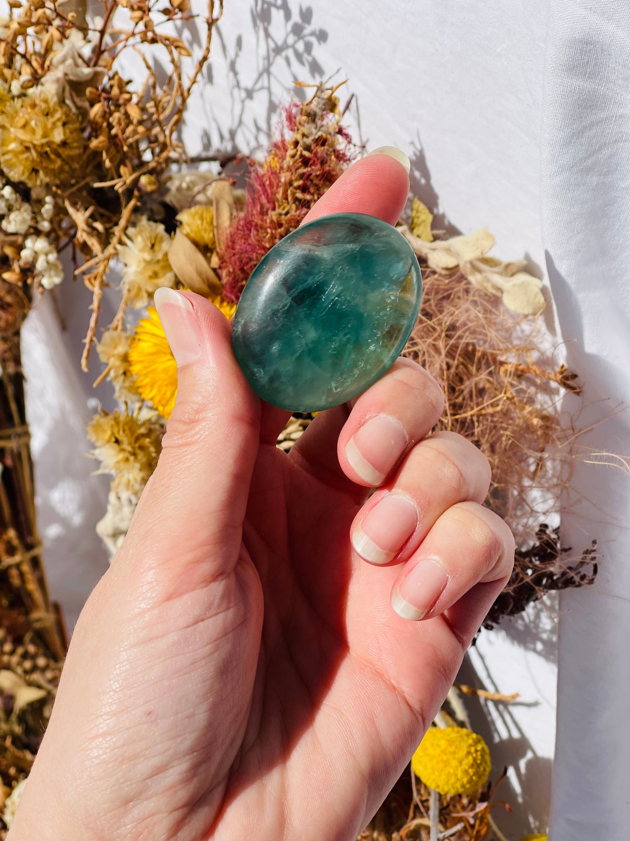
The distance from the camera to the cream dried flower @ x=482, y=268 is 243 mm.
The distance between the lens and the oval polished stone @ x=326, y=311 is 179 mm.
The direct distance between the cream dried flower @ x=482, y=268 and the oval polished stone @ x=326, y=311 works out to 81 mm.
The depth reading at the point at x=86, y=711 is 191 mm.
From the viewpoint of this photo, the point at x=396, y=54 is 238 mm away.
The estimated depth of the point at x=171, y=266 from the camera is 266 mm.
